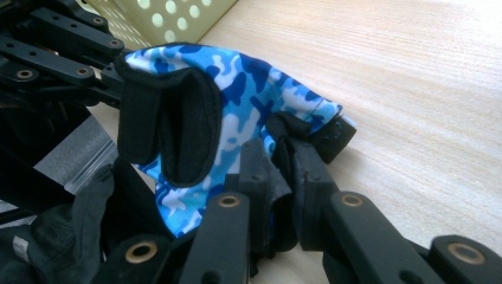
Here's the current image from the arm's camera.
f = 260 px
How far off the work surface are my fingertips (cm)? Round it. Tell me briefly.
The drop is 2 cm.
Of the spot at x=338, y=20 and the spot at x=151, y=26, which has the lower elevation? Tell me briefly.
It's the spot at x=338, y=20.
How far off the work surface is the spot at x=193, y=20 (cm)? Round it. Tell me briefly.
It's 2 cm up.
